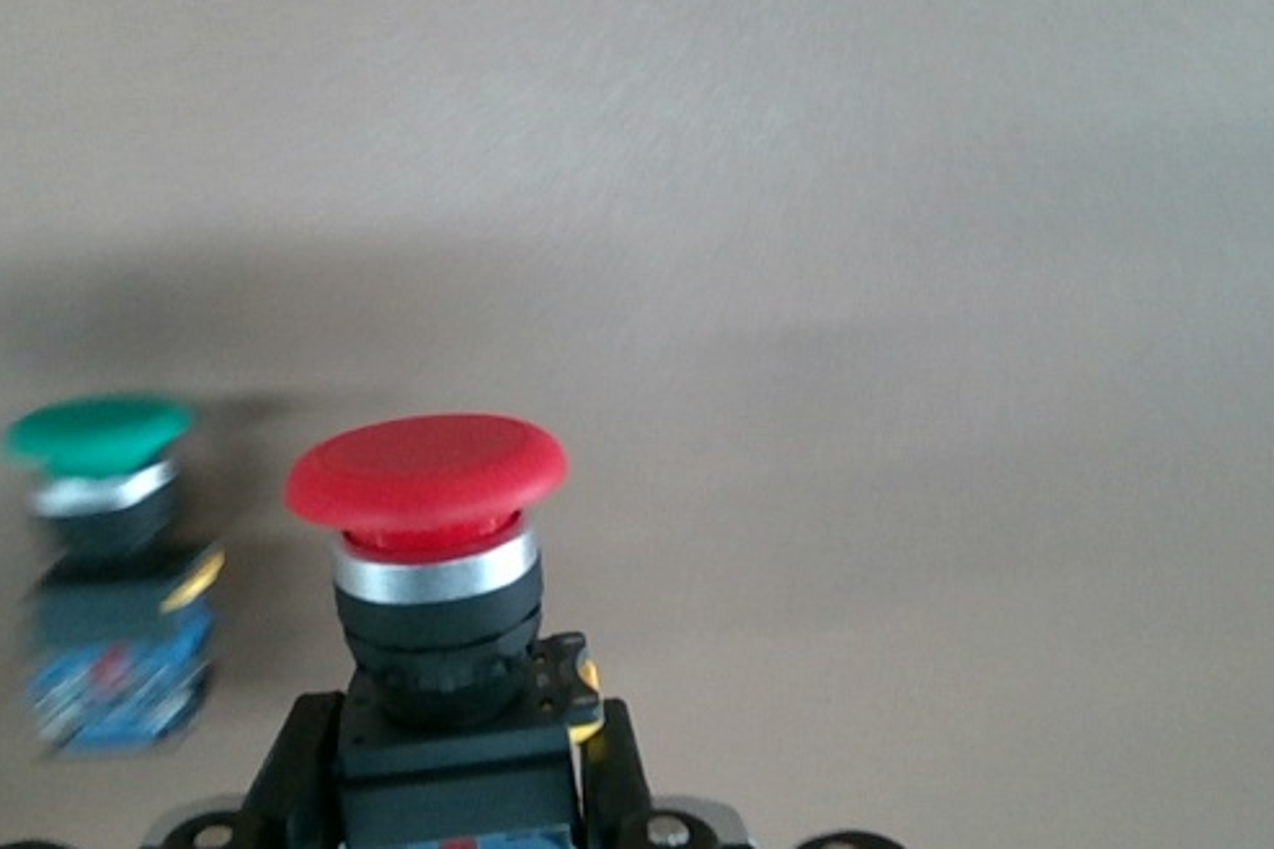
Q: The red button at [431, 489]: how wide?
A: 38 mm
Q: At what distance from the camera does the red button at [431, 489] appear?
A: 131 mm
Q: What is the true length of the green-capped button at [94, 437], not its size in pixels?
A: 38 mm
